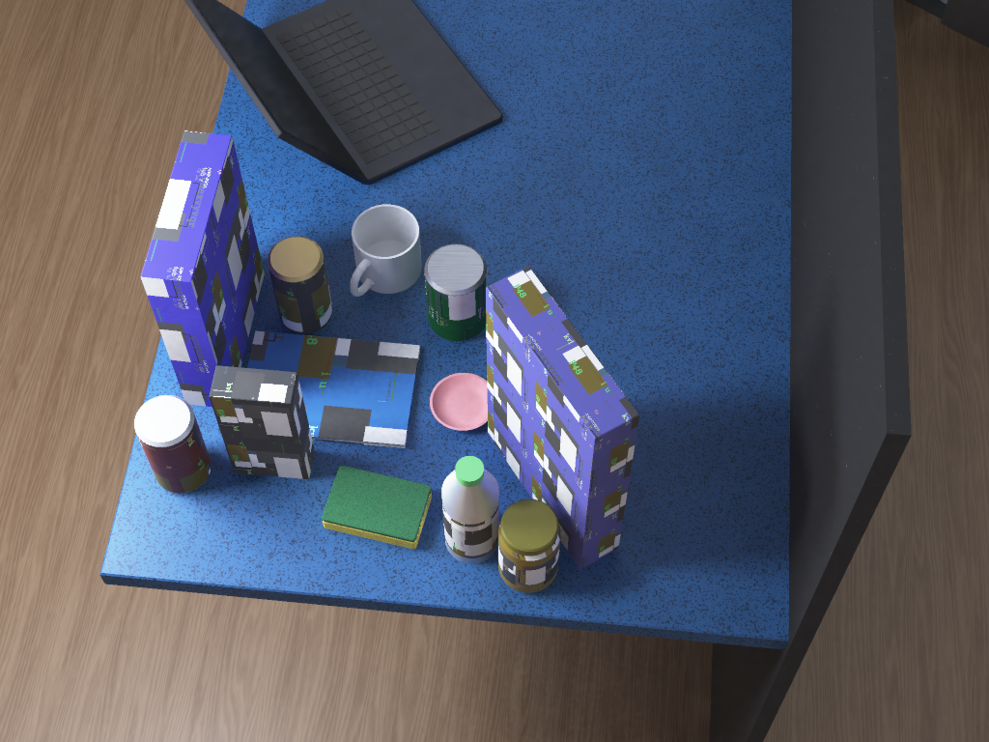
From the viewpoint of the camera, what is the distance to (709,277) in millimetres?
1917

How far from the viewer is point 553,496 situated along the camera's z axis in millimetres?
1669

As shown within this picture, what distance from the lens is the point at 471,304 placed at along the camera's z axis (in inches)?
71.02

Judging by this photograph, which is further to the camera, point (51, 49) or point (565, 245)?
point (51, 49)

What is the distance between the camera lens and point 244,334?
1.85 m

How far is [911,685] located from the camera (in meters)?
2.45

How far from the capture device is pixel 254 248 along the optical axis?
6.085 feet

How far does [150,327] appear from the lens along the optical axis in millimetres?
2806

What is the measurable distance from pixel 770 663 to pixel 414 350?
0.56 metres

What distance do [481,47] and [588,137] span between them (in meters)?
0.22

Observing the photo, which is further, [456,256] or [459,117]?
[459,117]

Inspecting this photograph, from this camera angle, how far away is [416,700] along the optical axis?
2.44 m

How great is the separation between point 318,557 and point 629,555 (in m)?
0.35

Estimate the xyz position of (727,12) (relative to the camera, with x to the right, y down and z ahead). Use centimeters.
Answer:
(33.0, -50.7, 215.1)

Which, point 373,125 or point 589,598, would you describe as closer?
point 589,598

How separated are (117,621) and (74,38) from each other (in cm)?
131.7

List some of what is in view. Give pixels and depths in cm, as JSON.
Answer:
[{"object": "box", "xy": [204, 264], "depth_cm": 163.4}, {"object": "can", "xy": [300, 284], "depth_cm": 177.9}]

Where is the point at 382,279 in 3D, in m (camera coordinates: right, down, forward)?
(-0.138, -0.113, 1.880)
